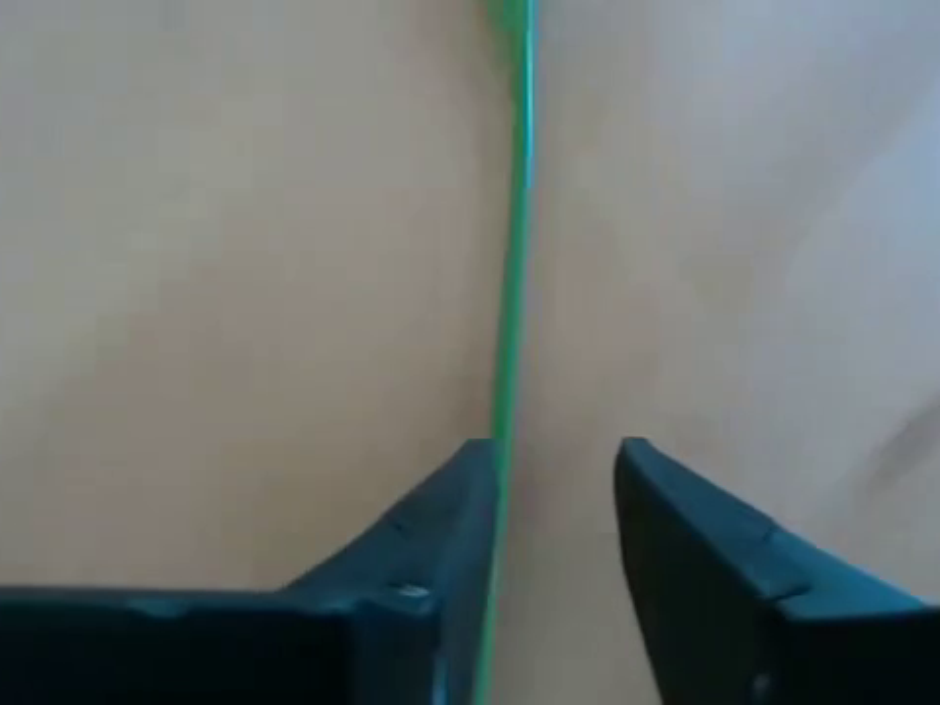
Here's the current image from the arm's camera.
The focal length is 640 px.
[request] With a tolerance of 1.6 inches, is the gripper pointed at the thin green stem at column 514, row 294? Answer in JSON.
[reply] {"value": true}
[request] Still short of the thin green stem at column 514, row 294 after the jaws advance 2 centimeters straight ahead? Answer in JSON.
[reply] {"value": true}
